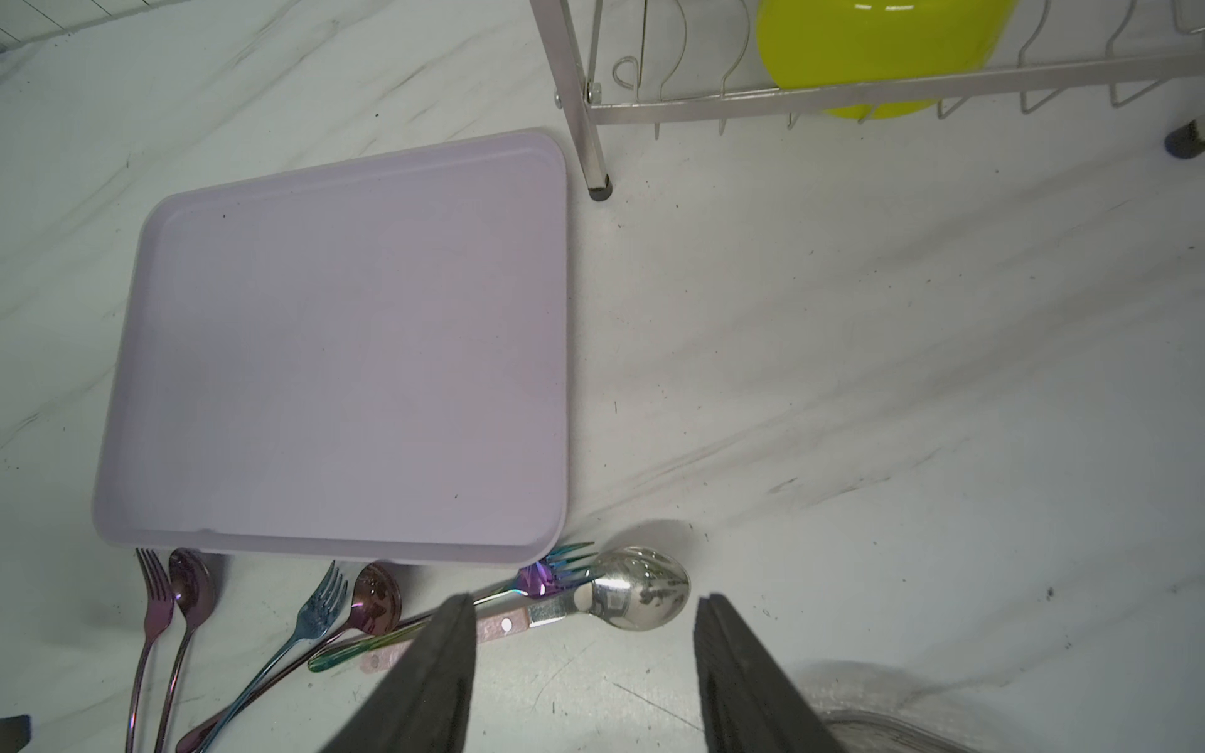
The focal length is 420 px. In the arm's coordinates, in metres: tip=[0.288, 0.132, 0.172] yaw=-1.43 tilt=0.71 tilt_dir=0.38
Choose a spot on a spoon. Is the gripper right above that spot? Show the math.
Spoon: pixel (374, 615)
Going straight down, the gripper lands at: (646, 534)
Offset right in the picture ≈ -0.166 m
Offset up in the picture ≈ -0.048 m
Picture right, in the arm's axes = (cos(yaw), sin(yaw)) = (cos(-1.43), sin(-1.43)) = (0.140, -0.990)
Picture up, in the arm's axes = (-sin(yaw), cos(yaw)) = (0.990, 0.140)
Move = offset right * picture right + offset up * picture up = -0.166 * (0.140, -0.990) + (-0.048) * (0.990, 0.140) = (-0.071, 0.158) m
New position = tip + move = (0.288, 0.132) + (-0.071, 0.158) = (0.217, 0.290) m
Length of the move = sqrt((-0.071)^2 + 0.158^2) = 0.173 m
Lined up (within 0.02 m)? 0.173 >= 0.02, so no
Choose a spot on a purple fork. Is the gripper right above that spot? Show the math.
Purple fork: pixel (160, 605)
Going straight down, the gripper lands at: (646, 534)
Offset right in the picture ≈ -0.345 m
Offset up in the picture ≈ -0.055 m
Picture right, in the arm's axes = (cos(yaw), sin(yaw)) = (cos(-1.43), sin(-1.43)) = (0.140, -0.990)
Picture up, in the arm's axes = (-sin(yaw), cos(yaw)) = (0.990, 0.140)
Move = offset right * picture right + offset up * picture up = -0.345 * (0.140, -0.990) + (-0.055) * (0.990, 0.140) = (-0.103, 0.334) m
New position = tip + move = (0.288, 0.132) + (-0.103, 0.334) = (0.185, 0.466) m
Length of the move = sqrt((-0.103)^2 + 0.334^2) = 0.350 m
Lined up (within 0.02 m)? 0.350 >= 0.02, so no
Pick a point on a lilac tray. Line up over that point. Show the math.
Lilac tray: pixel (336, 409)
Going straight down, the gripper lands at: (646, 534)
Offset right in the picture ≈ -0.215 m
Offset up in the picture ≈ 0.073 m
Picture right, in the arm's axes = (cos(yaw), sin(yaw)) = (cos(-1.43), sin(-1.43)) = (0.140, -0.990)
Picture up, in the arm's axes = (-sin(yaw), cos(yaw)) = (0.990, 0.140)
Move = offset right * picture right + offset up * picture up = -0.215 * (0.140, -0.990) + 0.073 * (0.990, 0.140) = (0.042, 0.223) m
New position = tip + move = (0.288, 0.132) + (0.042, 0.223) = (0.330, 0.355) m
Length of the move = sqrt(0.042^2 + 0.223^2) = 0.227 m
Lined up before the move (within 0.02 m)? 0.227 >= 0.02, so no
